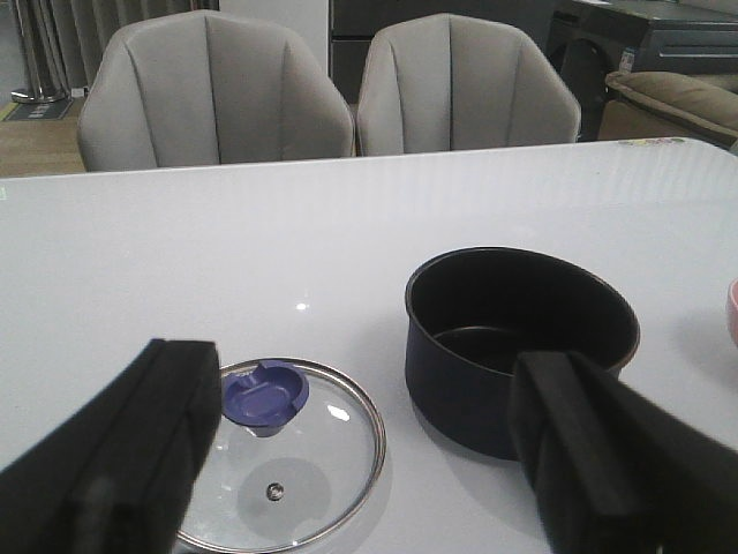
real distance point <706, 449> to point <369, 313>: 0.493 m
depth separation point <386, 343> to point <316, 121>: 0.553 m
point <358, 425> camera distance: 0.440 m
